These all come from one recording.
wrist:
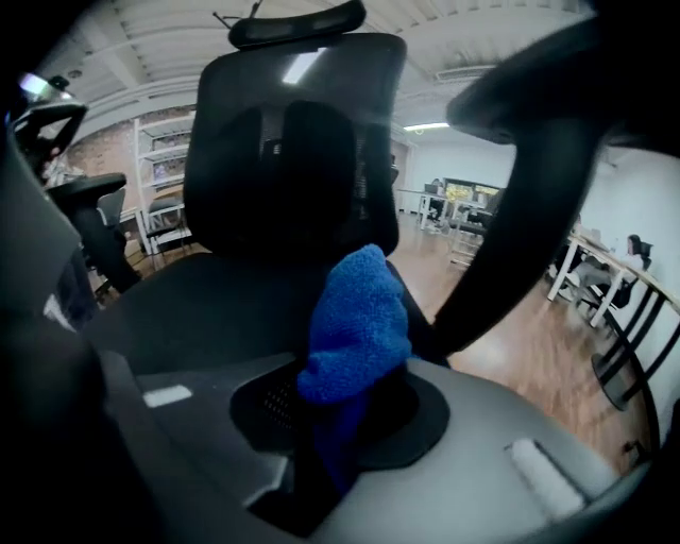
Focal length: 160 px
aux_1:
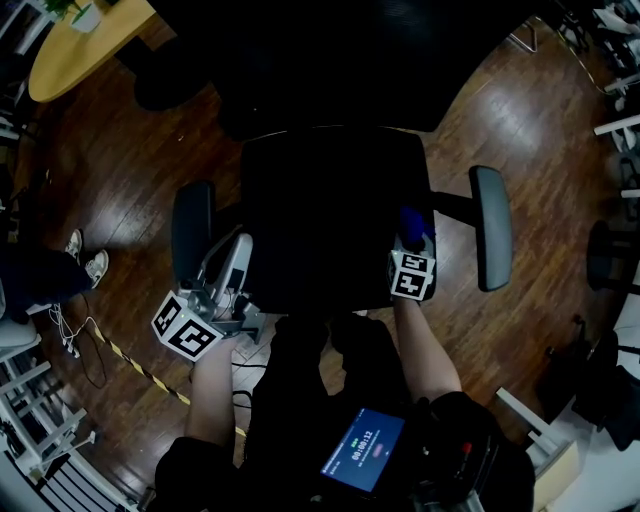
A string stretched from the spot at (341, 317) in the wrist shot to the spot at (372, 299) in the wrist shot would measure 0.02 m.
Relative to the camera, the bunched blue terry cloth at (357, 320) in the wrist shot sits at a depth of 0.08 m.
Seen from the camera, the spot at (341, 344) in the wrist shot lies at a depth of 0.08 m.
